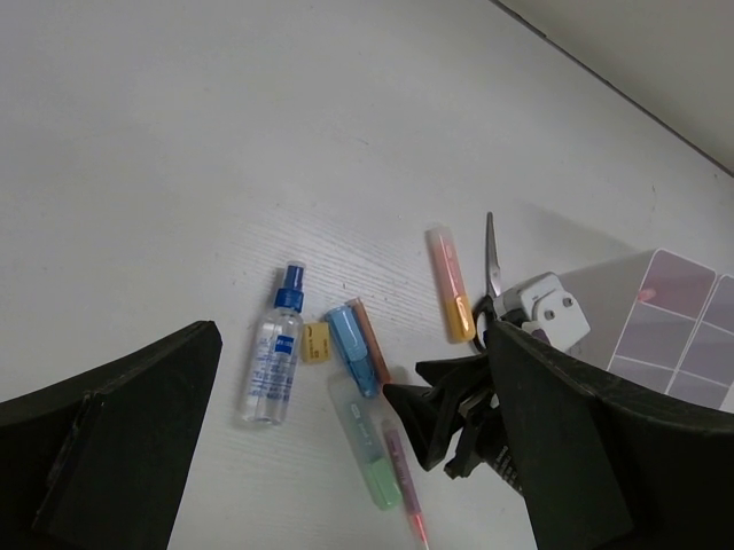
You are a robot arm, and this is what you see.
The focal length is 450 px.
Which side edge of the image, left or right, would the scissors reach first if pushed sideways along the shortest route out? right
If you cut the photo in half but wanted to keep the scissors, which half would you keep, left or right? right
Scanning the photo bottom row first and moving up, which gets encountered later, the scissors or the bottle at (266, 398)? the scissors
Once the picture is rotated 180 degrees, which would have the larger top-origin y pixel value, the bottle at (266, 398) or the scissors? the scissors
